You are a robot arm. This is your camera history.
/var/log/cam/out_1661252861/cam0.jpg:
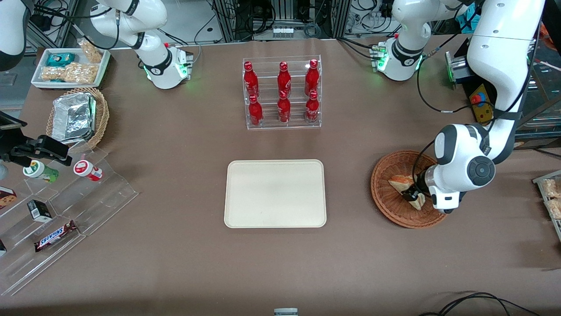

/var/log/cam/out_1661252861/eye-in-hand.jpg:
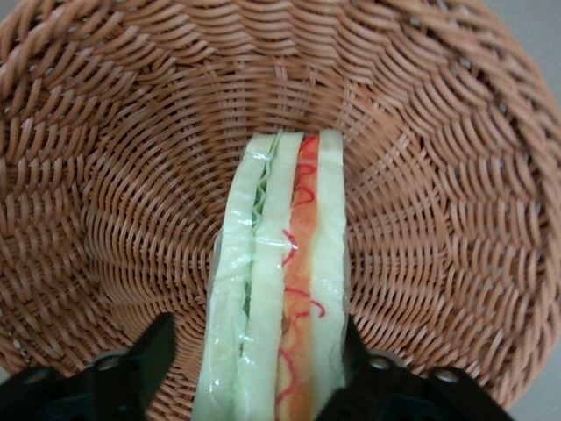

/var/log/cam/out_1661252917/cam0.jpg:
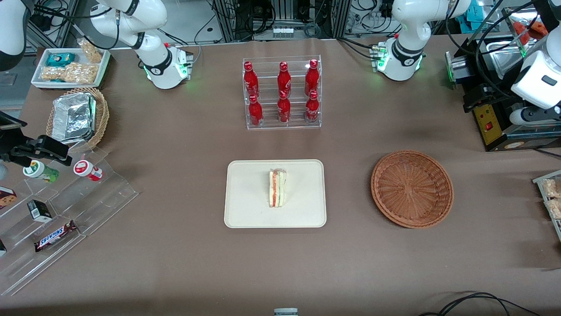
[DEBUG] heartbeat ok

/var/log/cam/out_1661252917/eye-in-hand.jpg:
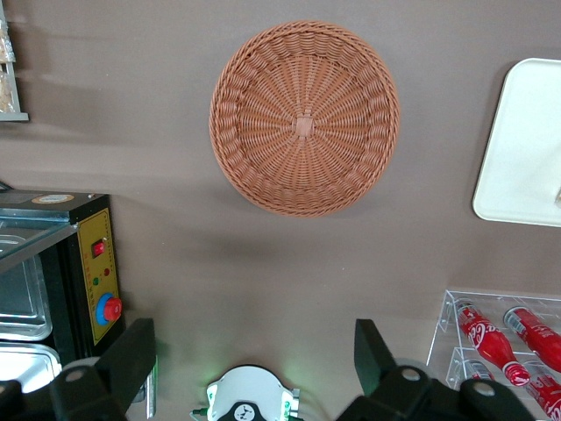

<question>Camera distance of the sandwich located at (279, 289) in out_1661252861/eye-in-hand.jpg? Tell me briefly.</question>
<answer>Estimated at 124 mm.</answer>
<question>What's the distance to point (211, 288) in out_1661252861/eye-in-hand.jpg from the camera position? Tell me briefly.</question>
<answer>134 mm.</answer>
